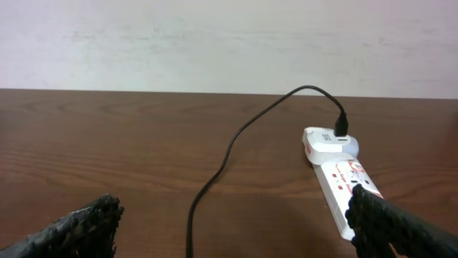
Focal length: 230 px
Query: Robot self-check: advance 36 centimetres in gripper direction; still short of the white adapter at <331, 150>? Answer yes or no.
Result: No
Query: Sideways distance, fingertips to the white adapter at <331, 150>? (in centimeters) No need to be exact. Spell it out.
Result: Right: fifteen centimetres
